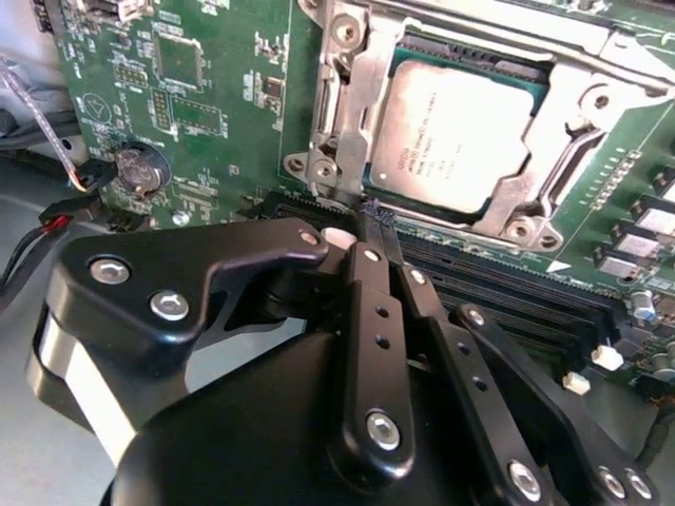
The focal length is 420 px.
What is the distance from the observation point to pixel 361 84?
0.121 m

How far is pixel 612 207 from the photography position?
0.430 ft

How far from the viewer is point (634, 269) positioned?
138mm

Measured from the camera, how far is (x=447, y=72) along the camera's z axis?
0.364 ft

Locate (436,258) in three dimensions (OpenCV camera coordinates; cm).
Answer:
(3.9, 0.3, 16.2)

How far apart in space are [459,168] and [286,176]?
65 mm

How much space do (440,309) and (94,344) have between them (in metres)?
0.084

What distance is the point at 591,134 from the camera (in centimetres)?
11.4

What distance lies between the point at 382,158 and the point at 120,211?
0.452ft

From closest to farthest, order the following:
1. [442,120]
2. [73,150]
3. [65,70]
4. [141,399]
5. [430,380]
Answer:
1. [141,399]
2. [430,380]
3. [442,120]
4. [65,70]
5. [73,150]

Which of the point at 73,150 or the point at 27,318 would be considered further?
the point at 73,150

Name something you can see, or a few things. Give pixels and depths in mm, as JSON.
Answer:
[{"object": "cpu cover", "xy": [358, 95], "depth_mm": 123}]

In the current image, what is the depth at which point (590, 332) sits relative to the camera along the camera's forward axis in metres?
0.159

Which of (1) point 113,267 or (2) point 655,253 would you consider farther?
(2) point 655,253

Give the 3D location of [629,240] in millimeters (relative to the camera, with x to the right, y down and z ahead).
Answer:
(92, -3, 129)

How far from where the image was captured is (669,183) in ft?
0.381

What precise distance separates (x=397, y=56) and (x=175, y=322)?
0.091 meters

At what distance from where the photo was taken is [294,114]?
14.2 centimetres
